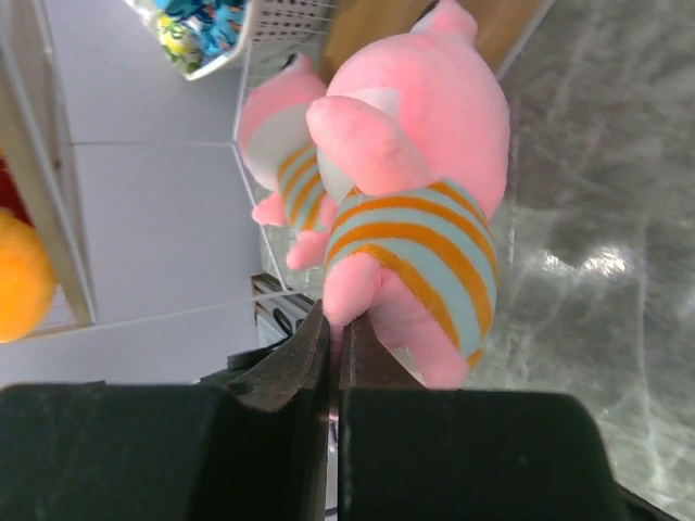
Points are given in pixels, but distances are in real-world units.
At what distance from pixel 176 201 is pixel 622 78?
621 millimetres

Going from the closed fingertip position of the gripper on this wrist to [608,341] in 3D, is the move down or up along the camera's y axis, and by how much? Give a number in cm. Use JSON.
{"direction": "down", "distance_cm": 2.6}

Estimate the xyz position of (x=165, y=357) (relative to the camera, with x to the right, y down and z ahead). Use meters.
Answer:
(-0.320, 0.167, 0.713)

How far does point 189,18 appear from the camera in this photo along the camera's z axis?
42.8 centimetres

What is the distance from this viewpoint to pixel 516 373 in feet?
0.931

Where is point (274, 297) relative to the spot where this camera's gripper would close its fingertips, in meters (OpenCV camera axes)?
(-0.125, 0.045, 0.529)

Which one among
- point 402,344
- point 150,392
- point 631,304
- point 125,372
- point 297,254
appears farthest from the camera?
point 125,372

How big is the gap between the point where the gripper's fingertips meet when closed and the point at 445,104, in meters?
0.089

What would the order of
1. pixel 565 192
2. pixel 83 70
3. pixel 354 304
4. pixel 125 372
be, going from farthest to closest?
pixel 125 372 → pixel 83 70 → pixel 565 192 → pixel 354 304

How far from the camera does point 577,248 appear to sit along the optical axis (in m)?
0.234

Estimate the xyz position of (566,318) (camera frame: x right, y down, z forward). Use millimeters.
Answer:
(122, 35, 246)

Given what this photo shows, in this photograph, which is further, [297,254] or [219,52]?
[219,52]

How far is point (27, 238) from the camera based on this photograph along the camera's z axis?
24.0 cm

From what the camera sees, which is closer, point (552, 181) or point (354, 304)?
point (354, 304)

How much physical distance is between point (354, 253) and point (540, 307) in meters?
0.169

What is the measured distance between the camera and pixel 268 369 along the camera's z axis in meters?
0.086

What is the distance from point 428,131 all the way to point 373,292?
71 mm

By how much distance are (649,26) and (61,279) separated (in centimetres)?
34.1

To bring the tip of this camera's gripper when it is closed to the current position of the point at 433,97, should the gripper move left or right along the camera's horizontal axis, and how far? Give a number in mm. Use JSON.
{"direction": "right", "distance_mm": 35}

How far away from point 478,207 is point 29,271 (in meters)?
0.253

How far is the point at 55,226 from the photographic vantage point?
0.222 m

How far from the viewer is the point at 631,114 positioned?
0.200m

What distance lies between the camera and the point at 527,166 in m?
0.253

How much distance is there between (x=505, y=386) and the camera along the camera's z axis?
294 millimetres

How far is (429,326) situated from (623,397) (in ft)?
0.500

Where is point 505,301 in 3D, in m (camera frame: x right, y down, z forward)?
(0.099, 0.028, 0.283)

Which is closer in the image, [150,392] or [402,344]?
[150,392]
